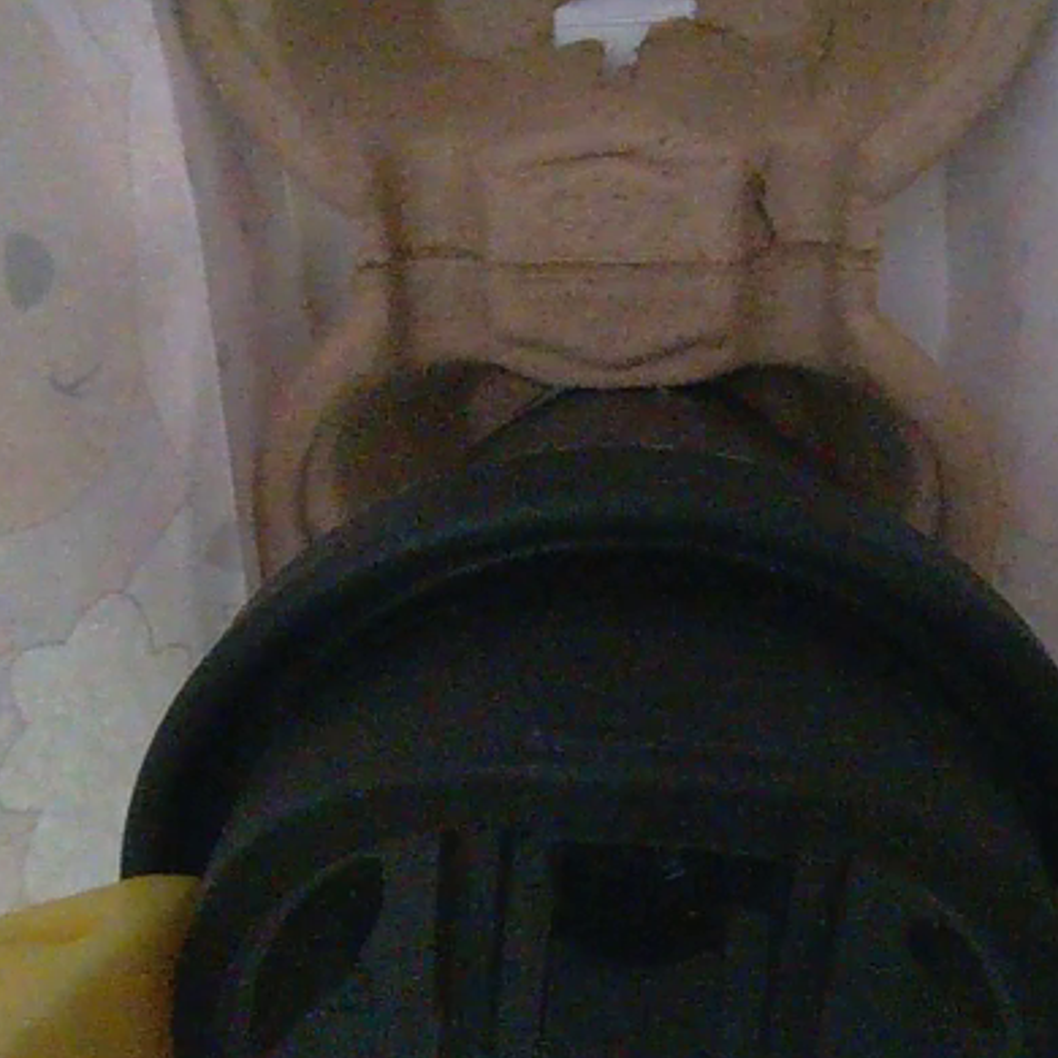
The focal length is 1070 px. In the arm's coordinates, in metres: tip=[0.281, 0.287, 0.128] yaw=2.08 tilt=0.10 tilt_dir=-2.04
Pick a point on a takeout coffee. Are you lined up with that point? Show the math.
Takeout coffee: at (568, 826)
Spot straight below the gripper: (628, 931)
Offset right in the picture ≈ -0.003 m
Offset up in the picture ≈ 0.023 m
Picture right, in the arm's axes = (cos(yaw), sin(yaw)) = (cos(2.08), sin(2.08)) = (-0.487, 0.873)
Picture up, in the arm's axes = (-sin(yaw), cos(yaw)) = (-0.873, -0.487)
Move = offset right × picture right + offset up × picture up = -0.003 × (-0.487, 0.873) + 0.023 × (-0.873, -0.487) = (-0.019, -0.014) m
Goal = tip + move = (0.281, 0.287) + (-0.019, -0.014) = (0.262, 0.273) m
Distance to move = √((-0.019)² + (-0.014)²) = 0.024 m
Lined up (within 0.02 m)? 0.024 ≥ 0.02, so no
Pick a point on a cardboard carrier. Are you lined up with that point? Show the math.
Cardboard carrier: at (606, 256)
Spot straight below the gripper: (628, 931)
Offset right in the picture ≈ -0.007 m
Offset up in the picture ≈ 0.050 m
Picture right, in the arm's axes = (cos(yaw), sin(yaw)) = (cos(2.08), sin(2.08)) = (-0.487, 0.873)
Picture up, in the arm's axes = (-sin(yaw), cos(yaw)) = (-0.873, -0.487)
Move = offset right × picture right + offset up × picture up = -0.007 × (-0.487, 0.873) + 0.050 × (-0.873, -0.487) = (-0.040, -0.030) m
Goal = tip + move = (0.281, 0.287) + (-0.040, -0.030) = (0.241, 0.257) m
Distance to move = √((-0.040)² + (-0.030)²) = 0.050 m
Lined up (within 0.02 m)? 0.050 ≥ 0.02, so no
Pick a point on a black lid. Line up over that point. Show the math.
Black lid: at (619, 687)
Spot straight below the gripper: (628, 931)
Offset right in the picture ≈ -0.001 m
Offset up in the picture ≈ 0.029 m
Picture right, in the arm's axes = (cos(yaw), sin(yaw)) = (cos(2.08), sin(2.08)) = (-0.487, 0.873)
Picture up, in the arm's axes = (-sin(yaw), cos(yaw)) = (-0.873, -0.487)
Move = offset right × picture right + offset up × picture up = -0.001 × (-0.487, 0.873) + 0.029 × (-0.873, -0.487) = (-0.025, -0.015) m
Goal = tip + move = (0.281, 0.287) + (-0.025, -0.015) = (0.256, 0.272) m
Distance to move = √((-0.025)² + (-0.015)²) = 0.029 m
Lined up already (within 0.02 m)? 0.029 ≥ 0.02, so no
